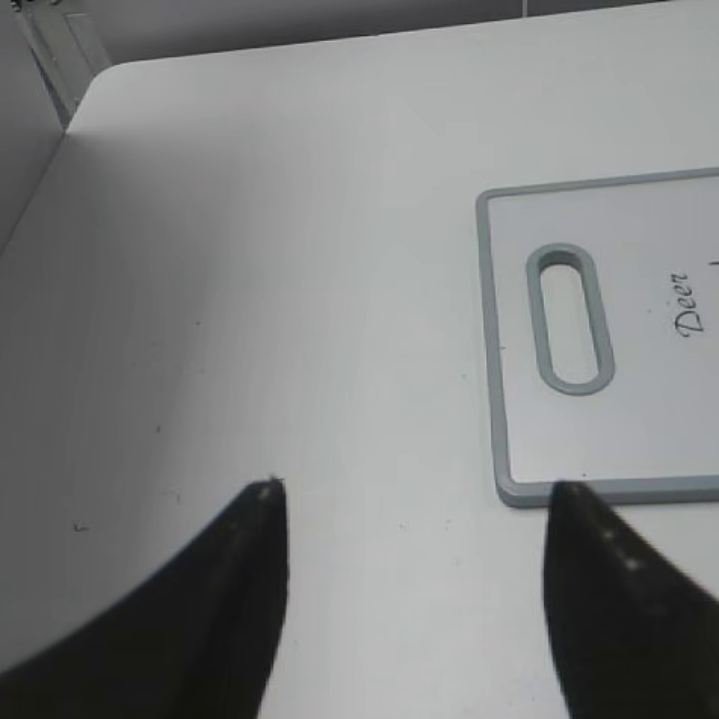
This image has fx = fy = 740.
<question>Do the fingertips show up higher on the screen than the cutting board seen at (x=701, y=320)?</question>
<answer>no</answer>
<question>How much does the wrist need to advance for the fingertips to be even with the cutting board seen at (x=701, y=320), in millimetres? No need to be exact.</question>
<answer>279</answer>
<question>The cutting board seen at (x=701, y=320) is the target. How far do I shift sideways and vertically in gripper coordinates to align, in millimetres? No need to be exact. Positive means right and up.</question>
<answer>(160, -64)</answer>
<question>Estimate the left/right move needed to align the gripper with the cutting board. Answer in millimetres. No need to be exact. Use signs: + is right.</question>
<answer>160</answer>
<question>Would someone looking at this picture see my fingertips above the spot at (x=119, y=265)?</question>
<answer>no</answer>
